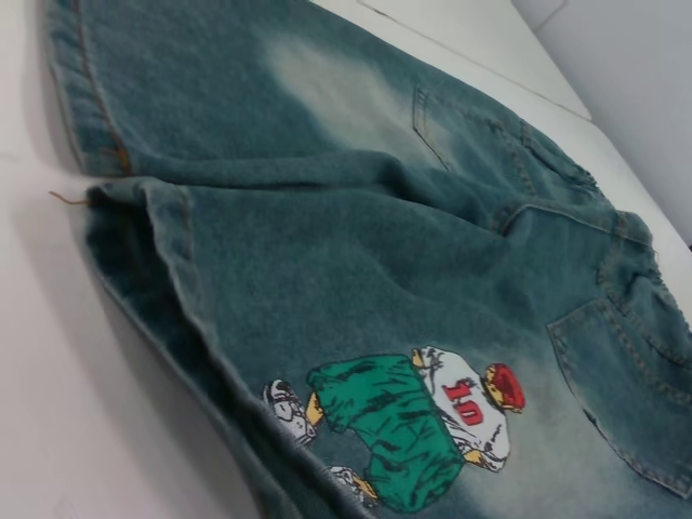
i need the depth for the point at (150, 422)
Round it. Reply in plain English.
From the viewpoint of this photo, the point at (150, 422) is 17 centimeters away.
i need the depth for the point at (308, 289)
Round it. Reply in plain English.
From the viewpoint of this photo, the point at (308, 289) is 24 centimeters away.
i need the depth for the point at (29, 215)
Round it. Reply in plain English.
From the viewpoint of this photo, the point at (29, 215) is 19 centimeters away.
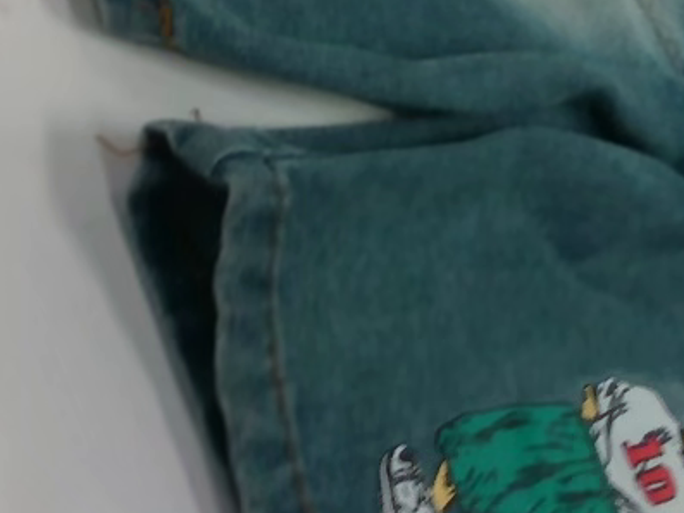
i need the depth for the point at (104, 179)
Round it. Reply in plain English.
From the viewpoint of this photo, the point at (104, 179) is 20 centimeters away.
i need the depth for the point at (245, 393)
Round it. Reply in plain English.
From the viewpoint of this photo, the point at (245, 393) is 20 centimeters away.
i need the depth for the point at (193, 302)
Round it. Reply in plain English.
From the viewpoint of this photo, the point at (193, 302) is 20 centimeters away.
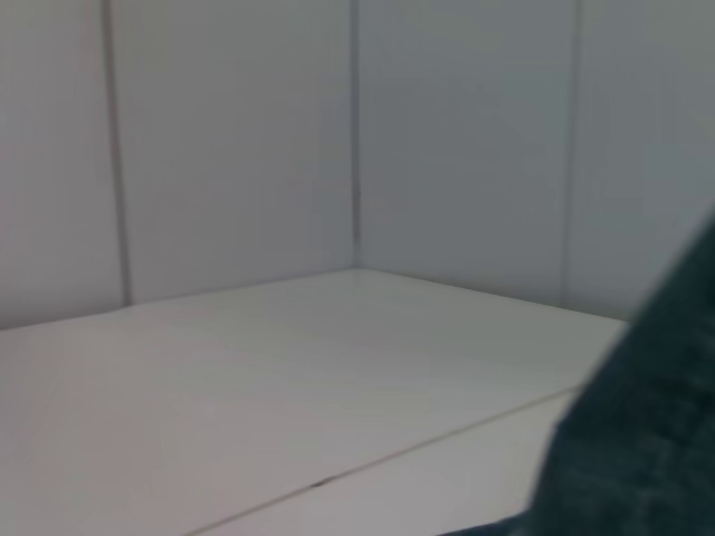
i need the depth for the point at (404, 430)
Round it. Reply in plain English.
From the viewpoint of this photo, the point at (404, 430) is 42 centimeters away.
i need the depth for the point at (161, 444)
Round it. Reply in plain English.
From the viewpoint of this photo, the point at (161, 444) is 42 centimeters away.
i need the depth for the point at (381, 207)
Round it. Reply in plain English.
From the viewpoint of this photo, the point at (381, 207) is 97 centimeters away.
